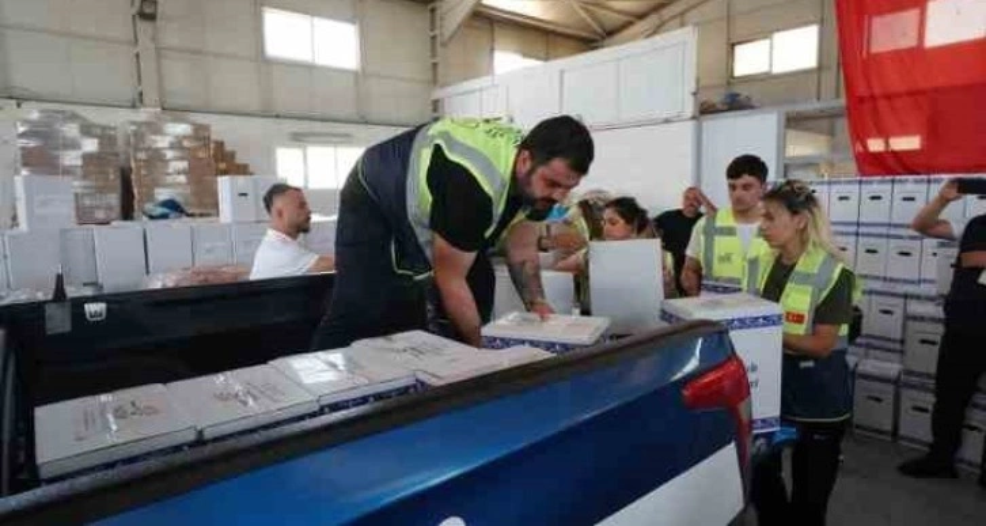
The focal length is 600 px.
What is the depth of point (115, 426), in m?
0.757
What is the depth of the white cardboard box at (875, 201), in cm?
420.7
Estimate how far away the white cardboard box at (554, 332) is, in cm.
140.8
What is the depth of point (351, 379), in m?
0.961
